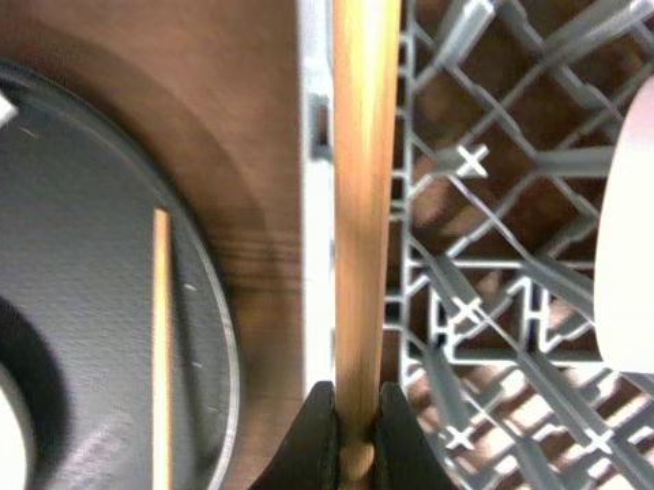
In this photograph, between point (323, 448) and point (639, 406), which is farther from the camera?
point (639, 406)

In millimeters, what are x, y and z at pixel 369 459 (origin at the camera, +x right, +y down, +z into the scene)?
(8, 39, 80)

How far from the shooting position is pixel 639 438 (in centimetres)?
24.1

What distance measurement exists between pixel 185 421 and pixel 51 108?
20.3 cm

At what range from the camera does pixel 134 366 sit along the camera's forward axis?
0.925 feet

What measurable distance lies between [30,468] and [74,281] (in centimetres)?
12.7

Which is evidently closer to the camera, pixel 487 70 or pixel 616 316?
pixel 616 316

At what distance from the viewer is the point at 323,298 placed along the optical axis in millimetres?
159

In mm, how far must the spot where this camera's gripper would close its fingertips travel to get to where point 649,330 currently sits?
116

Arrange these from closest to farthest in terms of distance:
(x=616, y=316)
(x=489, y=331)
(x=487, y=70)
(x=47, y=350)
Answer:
1. (x=616, y=316)
2. (x=487, y=70)
3. (x=489, y=331)
4. (x=47, y=350)

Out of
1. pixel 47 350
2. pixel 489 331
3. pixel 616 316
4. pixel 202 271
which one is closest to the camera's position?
pixel 616 316

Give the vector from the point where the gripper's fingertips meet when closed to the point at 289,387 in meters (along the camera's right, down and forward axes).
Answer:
(-0.027, 0.054, 0.181)

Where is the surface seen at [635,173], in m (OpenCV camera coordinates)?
(0.098, -0.023, 0.135)

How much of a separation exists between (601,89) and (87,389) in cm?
34.7

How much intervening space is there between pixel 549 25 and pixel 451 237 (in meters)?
0.119

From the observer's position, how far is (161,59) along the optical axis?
0.254 metres

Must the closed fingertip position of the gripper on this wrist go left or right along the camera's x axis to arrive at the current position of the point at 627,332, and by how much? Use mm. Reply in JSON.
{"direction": "right", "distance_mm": 100}

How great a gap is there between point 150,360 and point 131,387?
0.077 feet

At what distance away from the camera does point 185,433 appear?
0.284 meters

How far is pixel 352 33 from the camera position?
51 millimetres

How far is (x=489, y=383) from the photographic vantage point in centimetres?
25.2

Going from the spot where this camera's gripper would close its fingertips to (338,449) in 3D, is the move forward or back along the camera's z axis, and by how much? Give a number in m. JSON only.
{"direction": "back", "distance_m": 0.017}

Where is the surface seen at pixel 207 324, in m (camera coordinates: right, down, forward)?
(-0.072, 0.048, 0.271)

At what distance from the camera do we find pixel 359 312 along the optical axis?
67 mm

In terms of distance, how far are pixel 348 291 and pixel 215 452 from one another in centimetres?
25.7

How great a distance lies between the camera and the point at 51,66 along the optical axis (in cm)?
26.1

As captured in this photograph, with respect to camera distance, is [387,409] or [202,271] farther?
[202,271]
